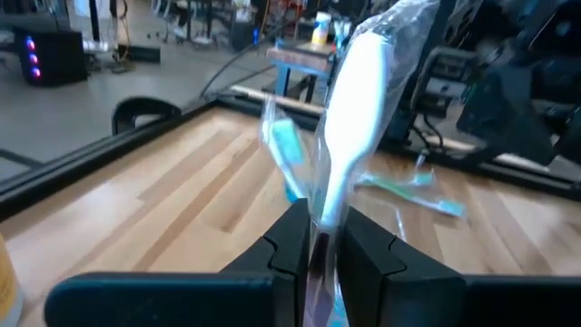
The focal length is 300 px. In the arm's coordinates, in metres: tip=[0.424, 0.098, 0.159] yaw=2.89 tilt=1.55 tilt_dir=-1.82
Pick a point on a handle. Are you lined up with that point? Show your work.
Handle: at (323, 225)
Where the gripper would land if lowered vertically: (319, 217)
Offset right in the picture ≈ -0.003 m
Offset up in the picture ≈ -0.020 m
Picture right, in the arm's axes = (cos(yaw), sin(yaw)) = (cos(2.89), sin(2.89)) = (-0.969, 0.249)
Picture up, in the arm's axes = (-sin(yaw), cos(yaw)) = (-0.249, -0.969)
Move = offset right * picture right + offset up * picture up = -0.003 * (-0.969, 0.249) + (-0.020) * (-0.249, -0.969) = (0.008, 0.019) m
Target = tip + move = (0.424, 0.098) + (0.008, 0.019) = (0.432, 0.117) m
Distance to move = sqrt(0.008^2 + 0.019^2) = 0.021 m
Lined up (within 0.02 m)? 0.021 >= 0.02, so no
